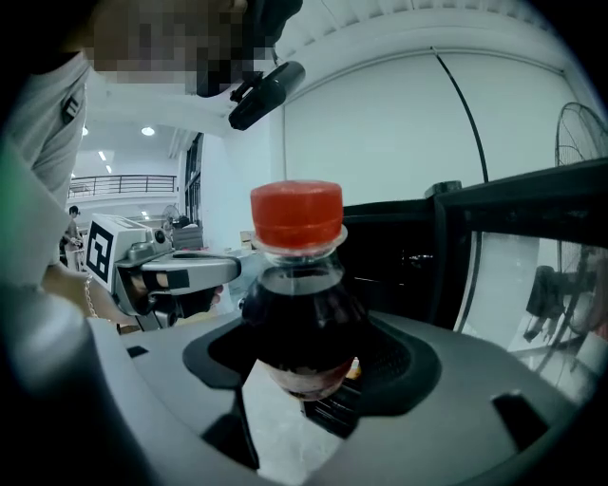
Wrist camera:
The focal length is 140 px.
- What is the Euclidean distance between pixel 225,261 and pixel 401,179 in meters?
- That's roughly 1.203 m.
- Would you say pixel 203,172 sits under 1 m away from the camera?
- no
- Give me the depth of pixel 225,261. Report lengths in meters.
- Estimated at 0.147 m.
